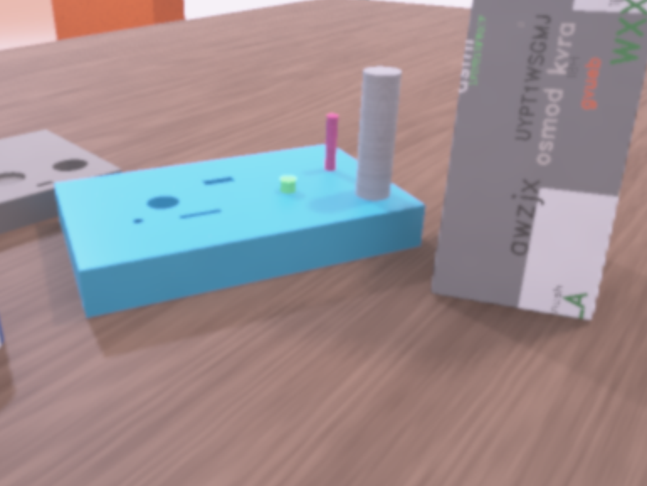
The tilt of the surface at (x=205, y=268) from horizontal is 90°.
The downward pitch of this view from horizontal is 28°.
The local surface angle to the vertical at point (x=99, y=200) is 90°.
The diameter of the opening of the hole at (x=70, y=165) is 0.9 inches.
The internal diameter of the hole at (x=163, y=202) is 0.7 inches.
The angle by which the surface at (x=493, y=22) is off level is 79°.
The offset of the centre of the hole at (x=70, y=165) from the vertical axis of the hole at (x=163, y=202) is 3.9 inches.
